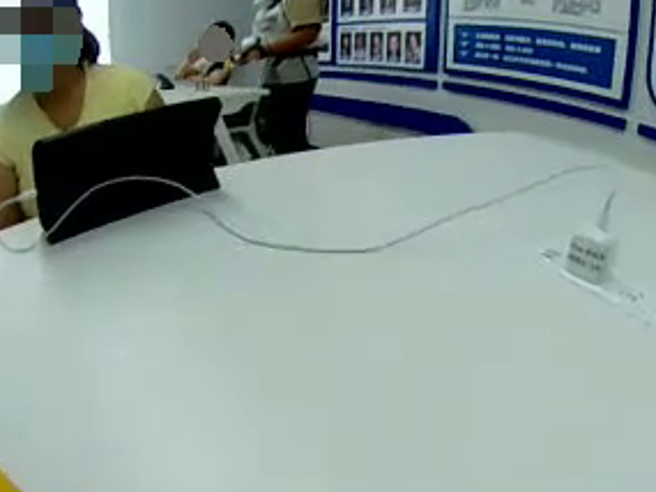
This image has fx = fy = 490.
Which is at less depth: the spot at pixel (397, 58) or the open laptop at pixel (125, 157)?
open laptop at pixel (125, 157)

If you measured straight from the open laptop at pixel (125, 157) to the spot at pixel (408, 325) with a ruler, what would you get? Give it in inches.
15.3

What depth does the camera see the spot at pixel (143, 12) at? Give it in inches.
155.5

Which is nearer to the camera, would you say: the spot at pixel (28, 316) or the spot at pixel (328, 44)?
spot at pixel (28, 316)

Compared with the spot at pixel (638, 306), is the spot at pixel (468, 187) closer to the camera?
No

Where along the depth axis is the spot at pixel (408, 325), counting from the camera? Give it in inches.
12.0

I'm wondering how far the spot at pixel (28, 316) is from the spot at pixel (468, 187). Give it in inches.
20.3

